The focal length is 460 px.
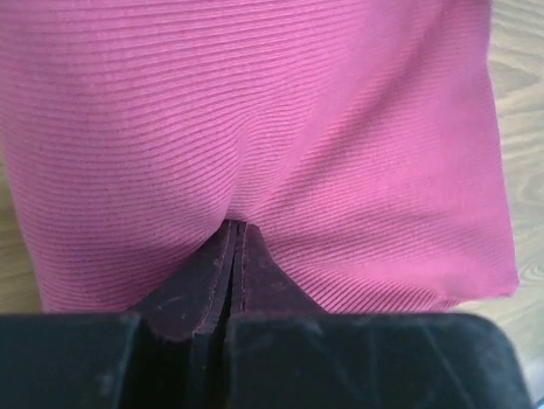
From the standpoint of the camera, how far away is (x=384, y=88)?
15.8 cm

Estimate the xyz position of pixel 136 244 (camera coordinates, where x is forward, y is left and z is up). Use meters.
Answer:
(0.113, 0.034, -0.010)

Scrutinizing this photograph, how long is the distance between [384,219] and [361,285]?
2.7 cm

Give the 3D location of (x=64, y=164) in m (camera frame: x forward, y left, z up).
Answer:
(0.098, 0.045, 0.009)

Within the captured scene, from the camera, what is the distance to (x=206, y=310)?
0.258 ft

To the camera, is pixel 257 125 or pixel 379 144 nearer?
pixel 257 125

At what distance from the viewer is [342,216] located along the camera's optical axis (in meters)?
0.163

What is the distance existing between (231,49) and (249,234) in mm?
50

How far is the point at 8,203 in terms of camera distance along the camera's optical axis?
0.111m

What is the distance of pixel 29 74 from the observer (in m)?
0.089

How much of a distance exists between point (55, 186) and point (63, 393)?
0.079 m

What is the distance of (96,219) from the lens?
0.106 m

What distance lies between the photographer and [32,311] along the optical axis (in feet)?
0.412

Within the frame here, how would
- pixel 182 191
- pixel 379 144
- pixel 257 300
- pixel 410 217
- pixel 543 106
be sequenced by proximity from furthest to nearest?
pixel 543 106
pixel 410 217
pixel 379 144
pixel 182 191
pixel 257 300

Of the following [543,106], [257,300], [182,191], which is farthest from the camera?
[543,106]

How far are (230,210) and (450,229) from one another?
0.111m

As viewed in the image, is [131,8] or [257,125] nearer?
[131,8]

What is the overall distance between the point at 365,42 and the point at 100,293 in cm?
11.0

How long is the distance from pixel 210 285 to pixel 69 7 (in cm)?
6.2

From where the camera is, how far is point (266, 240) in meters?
0.149

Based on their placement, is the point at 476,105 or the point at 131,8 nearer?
the point at 131,8

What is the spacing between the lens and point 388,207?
0.175 m

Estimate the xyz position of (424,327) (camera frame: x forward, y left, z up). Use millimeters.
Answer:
(34, -11, -9)
